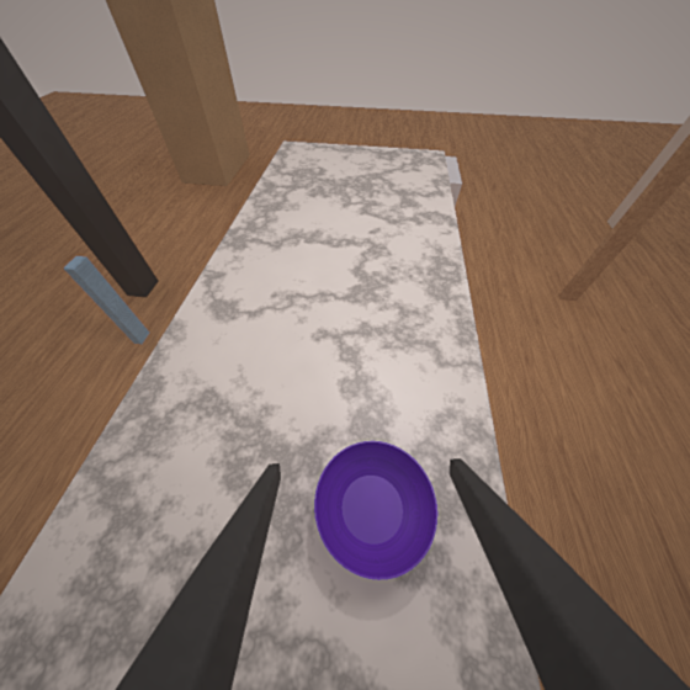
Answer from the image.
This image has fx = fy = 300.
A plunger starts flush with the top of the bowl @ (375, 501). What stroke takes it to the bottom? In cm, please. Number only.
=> 4.1
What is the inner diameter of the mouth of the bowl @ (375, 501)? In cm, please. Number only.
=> 12.6
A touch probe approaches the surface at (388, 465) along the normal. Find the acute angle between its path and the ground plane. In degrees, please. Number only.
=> 40
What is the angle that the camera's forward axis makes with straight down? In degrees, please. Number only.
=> 36
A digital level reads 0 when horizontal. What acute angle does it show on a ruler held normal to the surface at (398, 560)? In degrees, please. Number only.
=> 34
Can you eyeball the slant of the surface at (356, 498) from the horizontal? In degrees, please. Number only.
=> 0
